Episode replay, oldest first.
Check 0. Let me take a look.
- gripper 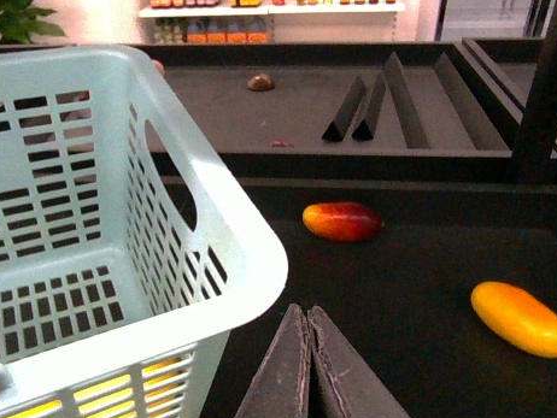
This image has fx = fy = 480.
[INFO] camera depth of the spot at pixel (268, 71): 58.3 inches.
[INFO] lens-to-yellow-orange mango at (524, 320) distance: 22.2 inches.
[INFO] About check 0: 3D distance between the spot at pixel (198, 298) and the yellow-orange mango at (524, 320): 17.1 inches.
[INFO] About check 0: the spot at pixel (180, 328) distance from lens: 7.1 inches.
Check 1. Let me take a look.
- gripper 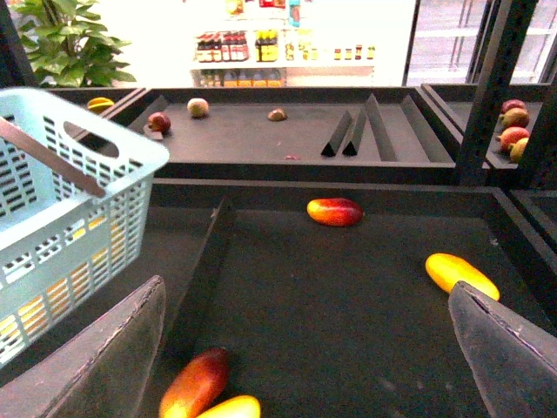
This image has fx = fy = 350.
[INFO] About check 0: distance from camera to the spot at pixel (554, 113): 29.1 inches.
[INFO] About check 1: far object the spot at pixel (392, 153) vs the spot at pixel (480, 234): The spot at pixel (392, 153).
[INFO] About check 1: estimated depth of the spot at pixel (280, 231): 30.8 inches.
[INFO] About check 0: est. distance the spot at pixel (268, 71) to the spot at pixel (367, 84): 12.2 inches.
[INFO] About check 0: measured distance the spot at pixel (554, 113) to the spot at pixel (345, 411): 31.6 inches.
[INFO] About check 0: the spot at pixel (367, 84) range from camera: 54.0 inches.
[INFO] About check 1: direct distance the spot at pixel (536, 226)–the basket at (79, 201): 30.5 inches.
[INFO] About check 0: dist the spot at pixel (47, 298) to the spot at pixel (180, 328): 11.8 inches.
